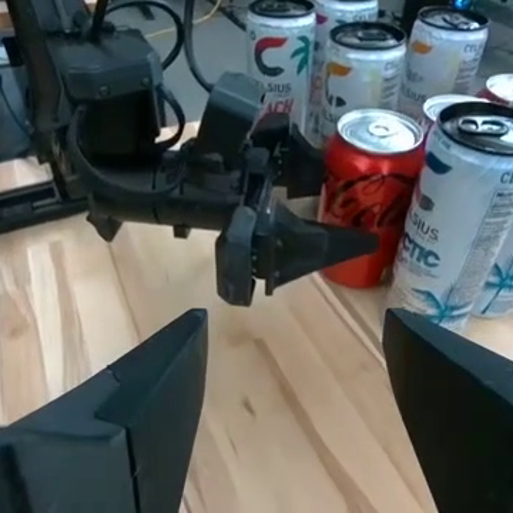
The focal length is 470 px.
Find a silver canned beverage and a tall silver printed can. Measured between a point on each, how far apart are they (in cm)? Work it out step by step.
Silver canned beverage: pixel (488, 140), depth ≈ 22.6 cm
Tall silver printed can: pixel (365, 64), depth ≈ 31.6 cm
Gap in the image plane ≈ 8.4 cm
Depth gap = 31.6 − 22.6 = 9.0 cm
Straight-line distance = √(gap in the image plane² + depth gap²) = √(8.4² + 9.0²) = 12.3 cm
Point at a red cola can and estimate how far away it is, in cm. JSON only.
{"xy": [374, 158], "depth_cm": 28.0}
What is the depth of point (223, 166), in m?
0.31
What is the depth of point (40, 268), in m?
0.58
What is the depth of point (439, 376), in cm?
8.1
